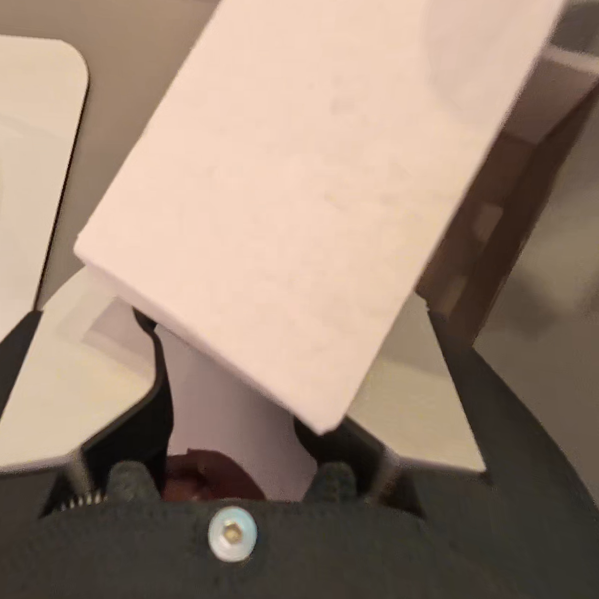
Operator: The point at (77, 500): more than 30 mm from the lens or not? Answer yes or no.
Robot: yes
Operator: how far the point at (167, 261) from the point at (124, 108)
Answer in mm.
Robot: 217
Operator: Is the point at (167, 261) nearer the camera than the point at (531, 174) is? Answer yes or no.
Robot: yes
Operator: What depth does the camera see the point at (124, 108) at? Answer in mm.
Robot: 220
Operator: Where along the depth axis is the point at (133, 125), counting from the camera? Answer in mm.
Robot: 220
